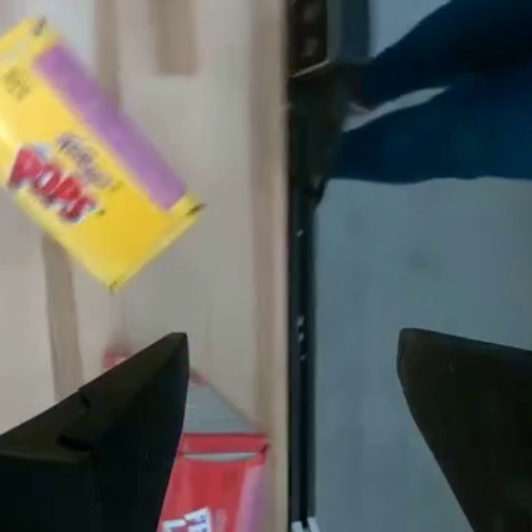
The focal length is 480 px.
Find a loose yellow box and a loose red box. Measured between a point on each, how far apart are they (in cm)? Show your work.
Loose yellow box: pixel (64, 151), depth: about 13.2 cm
Loose red box: pixel (209, 476), depth: about 16.7 cm
Offset in the image plane: about 11.2 cm
Depth offset = 16.7 - 13.2 = 3.5 cm
Total distance = sqrt(offset in the image plane^2 + depth offset^2) = sqrt(11.2^2 + 3.5^2) = 11.7 cm
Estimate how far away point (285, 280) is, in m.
0.308
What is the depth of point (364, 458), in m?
1.164
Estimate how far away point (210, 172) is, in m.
0.278
